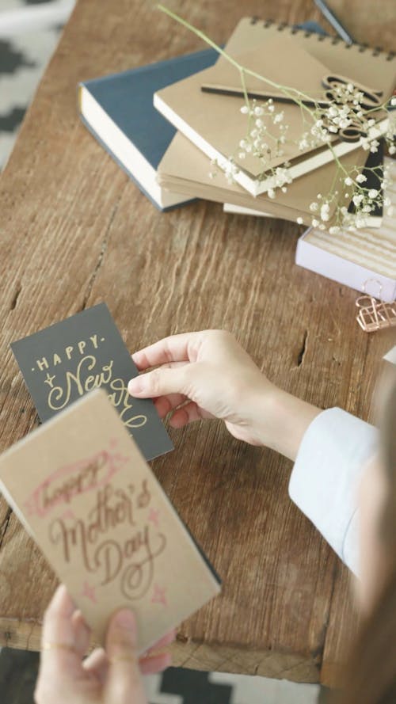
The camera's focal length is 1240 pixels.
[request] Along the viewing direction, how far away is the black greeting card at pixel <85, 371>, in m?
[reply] 0.971m
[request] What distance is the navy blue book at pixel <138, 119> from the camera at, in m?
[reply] 1.145m
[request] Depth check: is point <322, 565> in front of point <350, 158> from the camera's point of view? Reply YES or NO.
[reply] YES
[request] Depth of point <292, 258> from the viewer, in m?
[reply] 1.096m
